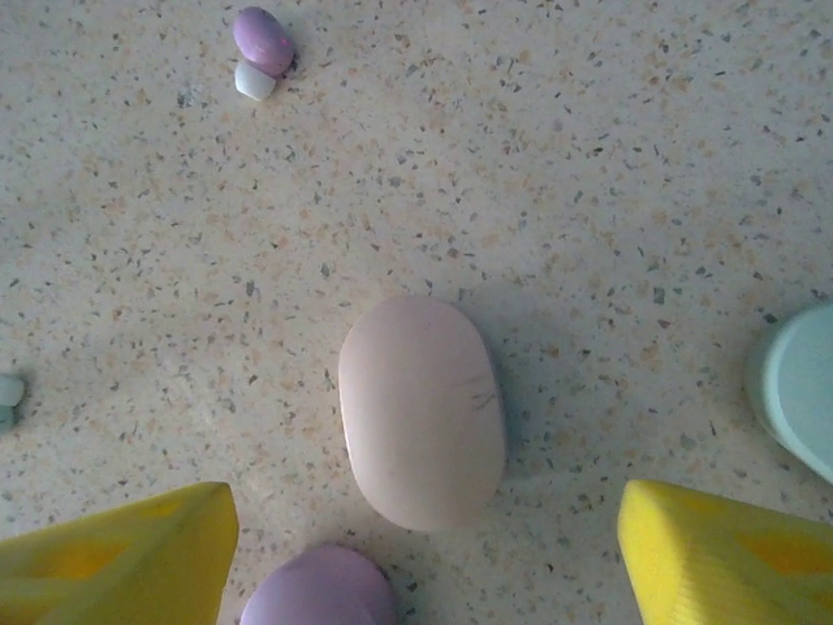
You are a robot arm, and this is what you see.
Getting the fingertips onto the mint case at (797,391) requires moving 3.2 in right, 0.4 in up and 0.9 in forward.
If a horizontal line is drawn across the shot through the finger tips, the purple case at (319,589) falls below it.
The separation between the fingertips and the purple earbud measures 5.7 in.
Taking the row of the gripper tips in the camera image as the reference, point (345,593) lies below it.
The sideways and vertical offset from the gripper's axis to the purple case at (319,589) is 1.1 in left and 1.9 in down.
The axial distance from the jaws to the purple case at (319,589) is 0.7 in.
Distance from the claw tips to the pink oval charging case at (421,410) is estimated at 1.7 in.
